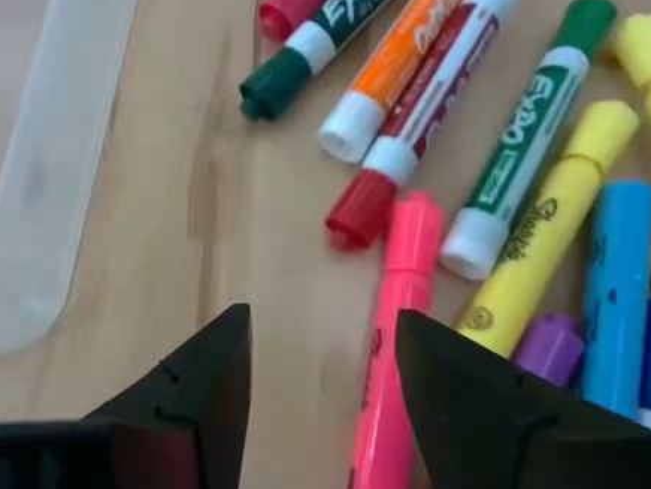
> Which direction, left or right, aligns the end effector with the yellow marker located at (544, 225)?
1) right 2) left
1
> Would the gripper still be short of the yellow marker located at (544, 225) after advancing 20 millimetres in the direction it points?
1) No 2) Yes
2
